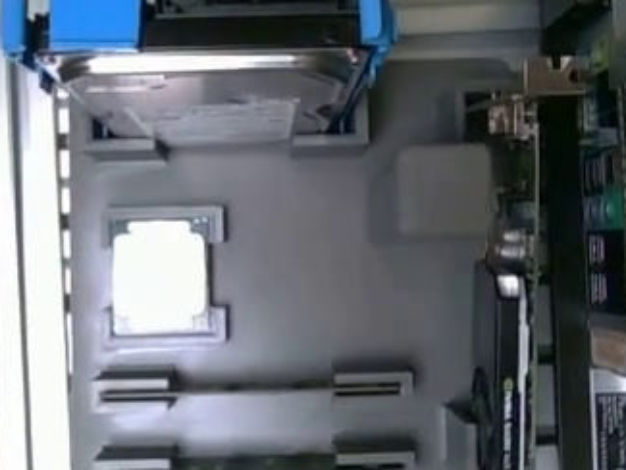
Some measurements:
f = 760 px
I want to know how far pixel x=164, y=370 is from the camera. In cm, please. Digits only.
35.7
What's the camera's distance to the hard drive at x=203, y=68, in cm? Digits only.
22.1
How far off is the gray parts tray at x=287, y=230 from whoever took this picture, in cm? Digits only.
36.5
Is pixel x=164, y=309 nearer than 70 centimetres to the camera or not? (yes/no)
Yes
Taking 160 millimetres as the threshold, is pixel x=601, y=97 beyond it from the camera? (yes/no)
Yes
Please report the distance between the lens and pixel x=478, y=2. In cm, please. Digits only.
38.0
